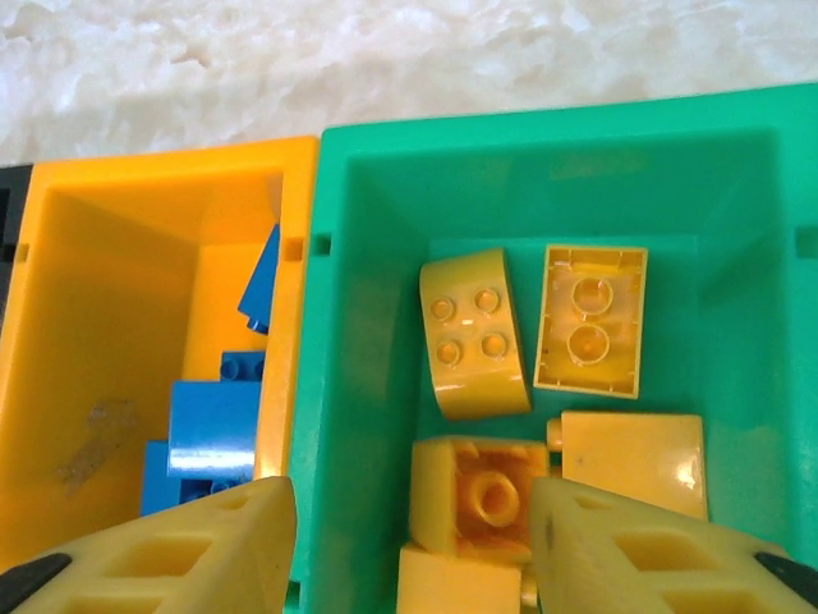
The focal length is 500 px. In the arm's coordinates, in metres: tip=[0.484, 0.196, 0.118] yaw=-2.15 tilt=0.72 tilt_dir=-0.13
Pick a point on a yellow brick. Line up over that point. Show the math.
Yellow brick: pixel (479, 493)
Going straight down, the gripper lands at: (489, 464)
Error right in the image ≈ -0.003 m
Error up in the image ≈ -0.008 m
Image right, in the arm's axes = (cos(yaw), sin(yaw)) = (cos(-2.15), sin(-2.15)) = (-0.547, -0.837)
Image up, in the arm's axes = (-sin(yaw), cos(yaw)) = (0.837, -0.547)
Move = error right * image right + error up * image up = -0.003 * (-0.547, -0.837) + (-0.008) * (0.837, -0.547) = (-0.005, 0.007) m
New position = tip + move = (0.484, 0.196) + (-0.005, 0.007) = (0.479, 0.203) m
Length of the move = sqrt((-0.005)^2 + 0.007^2) = 0.009 m
Lined up before moving (within 0.02 m)? 0.009 < 0.02, so yes
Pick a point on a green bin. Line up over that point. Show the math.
Green bin: pixel (371, 320)
Going straight down, the gripper lands at: (489, 464)
Error right in the image ≈ -0.028 m
Error up in the image ≈ 0.044 m
Image right, in the arm's axes = (cos(yaw), sin(yaw)) = (cos(-2.15), sin(-2.15)) = (-0.547, -0.837)
Image up, in the arm's axes = (-sin(yaw), cos(yaw)) = (0.837, -0.547)
Move = error right * image right + error up * image up = -0.028 * (-0.547, -0.837) + 0.044 * (0.837, -0.547) = (0.052, -0.001) m
New position = tip + move = (0.484, 0.196) + (0.052, -0.001) = (0.536, 0.195) m
Length of the move = sqrt(0.052^2 + (-0.001)^2) = 0.052 m
Lined up before moving (within 0.02 m)? 0.052 >= 0.02, so no
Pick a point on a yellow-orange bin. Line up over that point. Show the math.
Yellow-orange bin: pixel (115, 320)
Going straight down, the gripper lands at: (489, 464)
Error right in the image ≈ -0.147 m
Error up in the image ≈ 0.052 m
Image right, in the arm's axes = (cos(yaw), sin(yaw)) = (cos(-2.15), sin(-2.15)) = (-0.547, -0.837)
Image up, in the arm's axes = (-sin(yaw), cos(yaw)) = (0.837, -0.547)
Move = error right * image right + error up * image up = -0.147 * (-0.547, -0.837) + 0.052 * (0.837, -0.547) = (0.124, 0.095) m
New position = tip + move = (0.484, 0.196) + (0.124, 0.095) = (0.608, 0.291) m
Length of the move = sqrt(0.124^2 + 0.095^2) = 0.156 m
Lined up before moving (within 0.02 m)? 0.156 >= 0.02, so no
